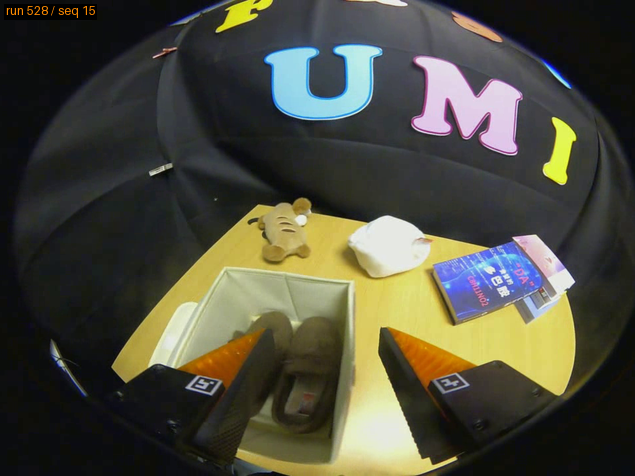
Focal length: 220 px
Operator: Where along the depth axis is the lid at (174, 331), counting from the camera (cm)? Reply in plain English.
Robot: I'd say 35.0 cm.
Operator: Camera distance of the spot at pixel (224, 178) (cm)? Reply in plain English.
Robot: Maybe 77.8 cm.
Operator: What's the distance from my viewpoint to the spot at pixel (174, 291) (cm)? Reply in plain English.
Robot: 45.1 cm.
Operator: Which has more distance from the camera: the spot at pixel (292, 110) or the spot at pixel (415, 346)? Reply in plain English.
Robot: The spot at pixel (292, 110) is the more distant one.
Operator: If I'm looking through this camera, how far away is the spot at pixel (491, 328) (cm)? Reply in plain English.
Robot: It's 32.0 cm away.
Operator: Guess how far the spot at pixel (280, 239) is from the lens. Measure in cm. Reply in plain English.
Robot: 53.1 cm or so.
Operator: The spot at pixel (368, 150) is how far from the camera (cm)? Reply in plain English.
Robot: Maybe 57.5 cm.
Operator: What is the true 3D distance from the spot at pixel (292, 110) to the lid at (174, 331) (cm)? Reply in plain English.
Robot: About 72.4 cm.
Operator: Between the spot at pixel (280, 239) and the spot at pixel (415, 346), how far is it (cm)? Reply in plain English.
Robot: Around 45.7 cm.
